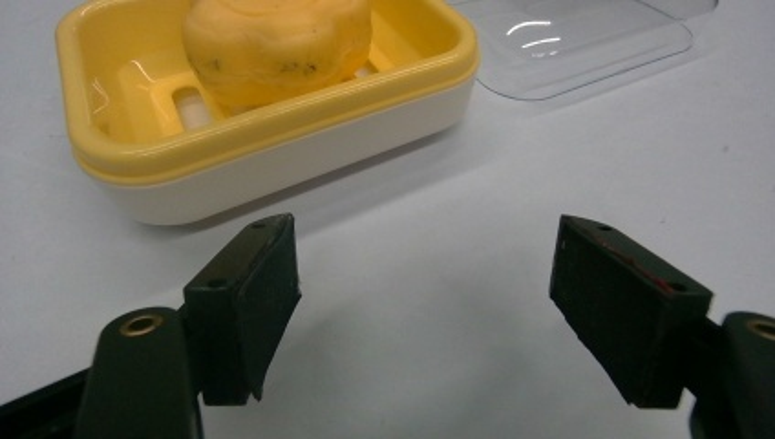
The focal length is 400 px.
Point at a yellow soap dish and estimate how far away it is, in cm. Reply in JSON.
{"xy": [275, 138], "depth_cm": 11.1}
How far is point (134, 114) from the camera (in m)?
0.142
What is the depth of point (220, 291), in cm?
6.4
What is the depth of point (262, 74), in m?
0.123
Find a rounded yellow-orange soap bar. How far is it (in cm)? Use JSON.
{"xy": [275, 42], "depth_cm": 11.8}
